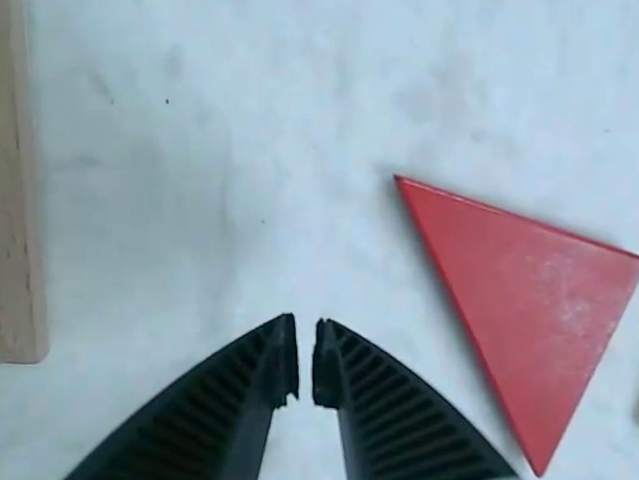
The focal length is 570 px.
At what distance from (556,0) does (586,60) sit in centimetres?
1.6

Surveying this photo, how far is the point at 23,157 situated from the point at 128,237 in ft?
0.103

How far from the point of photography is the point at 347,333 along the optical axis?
0.120 meters

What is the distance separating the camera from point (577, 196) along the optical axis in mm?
149

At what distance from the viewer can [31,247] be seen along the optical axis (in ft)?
0.486

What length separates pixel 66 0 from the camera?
0.457ft

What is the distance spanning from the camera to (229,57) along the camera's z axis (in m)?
0.142

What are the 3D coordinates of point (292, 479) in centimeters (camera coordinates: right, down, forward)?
(-0.8, 7.1, 16.9)

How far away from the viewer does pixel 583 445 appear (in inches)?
6.52

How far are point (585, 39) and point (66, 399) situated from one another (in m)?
0.168

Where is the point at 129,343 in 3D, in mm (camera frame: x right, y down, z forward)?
(-53, 29, 160)

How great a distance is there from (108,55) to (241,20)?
34 mm

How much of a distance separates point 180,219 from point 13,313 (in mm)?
51

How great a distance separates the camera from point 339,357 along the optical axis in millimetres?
113

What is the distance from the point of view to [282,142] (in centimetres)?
14.6

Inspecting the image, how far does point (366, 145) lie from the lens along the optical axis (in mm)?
146

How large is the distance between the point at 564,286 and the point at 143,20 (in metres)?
0.124

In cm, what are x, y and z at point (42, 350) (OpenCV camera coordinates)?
(-7.5, 3.0, 15.6)
